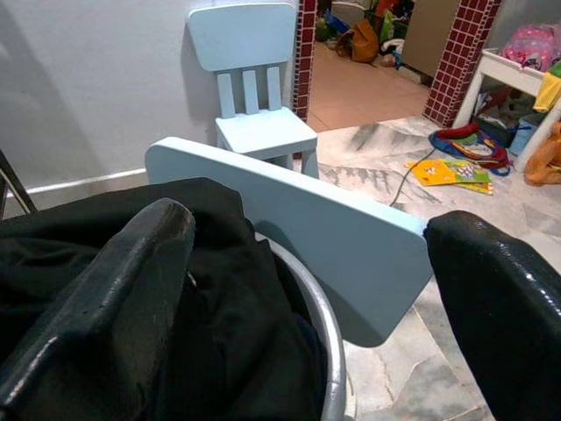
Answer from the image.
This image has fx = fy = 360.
**Question:** What's the camera depth reading for point (32, 260) (metres)?
**Answer:** It's 0.220 m away.

**Question:** What's the camera depth reading for point (308, 220) (metres)?
**Answer:** It's 0.371 m away.

**Question:** What's the camera depth reading for point (459, 150) (metres)?
**Answer:** It's 1.493 m away.

**Question:** What's the camera depth reading for point (163, 307) (metres)?
**Answer:** It's 0.077 m away.

